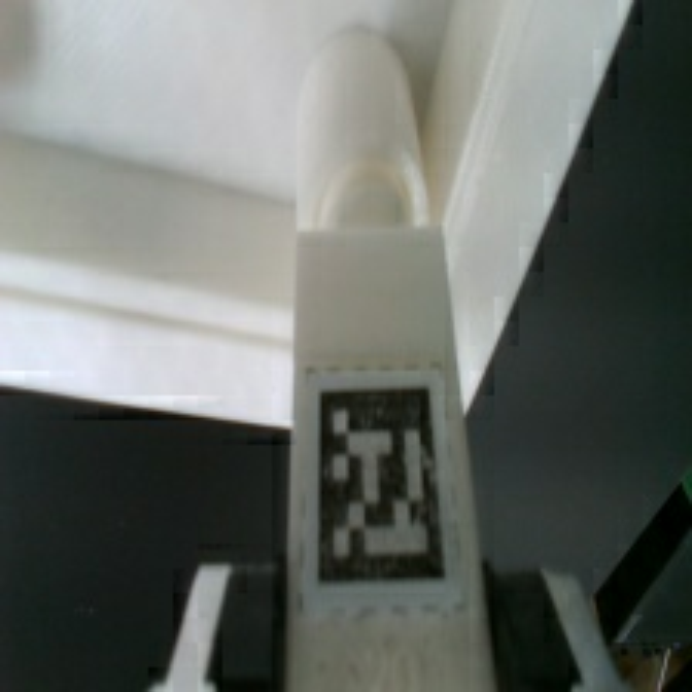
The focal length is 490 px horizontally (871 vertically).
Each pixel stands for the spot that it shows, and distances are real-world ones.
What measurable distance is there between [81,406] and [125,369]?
61 mm

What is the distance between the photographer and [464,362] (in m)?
0.148

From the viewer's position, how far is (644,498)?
0.250 meters

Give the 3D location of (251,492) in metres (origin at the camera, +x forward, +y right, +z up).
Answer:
(0.219, -0.044, -0.038)

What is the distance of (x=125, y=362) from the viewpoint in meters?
0.138

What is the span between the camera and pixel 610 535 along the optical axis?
0.263 metres

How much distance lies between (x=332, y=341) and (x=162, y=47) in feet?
0.253

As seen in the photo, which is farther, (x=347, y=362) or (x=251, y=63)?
(x=251, y=63)

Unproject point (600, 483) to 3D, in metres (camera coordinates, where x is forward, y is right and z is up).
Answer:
(0.239, 0.122, -0.039)

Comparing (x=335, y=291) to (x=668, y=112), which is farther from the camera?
(x=668, y=112)

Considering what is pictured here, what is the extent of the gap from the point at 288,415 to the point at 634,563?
3.376 ft

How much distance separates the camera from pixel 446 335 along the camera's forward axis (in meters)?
0.081

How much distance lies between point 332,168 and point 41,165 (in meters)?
0.080

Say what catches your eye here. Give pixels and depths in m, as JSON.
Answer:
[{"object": "leg", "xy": [378, 372], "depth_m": 0.079}]

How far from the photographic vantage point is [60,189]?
0.129 metres

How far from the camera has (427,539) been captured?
7.2 cm

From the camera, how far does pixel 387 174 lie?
0.113 meters

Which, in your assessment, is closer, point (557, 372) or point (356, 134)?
point (356, 134)
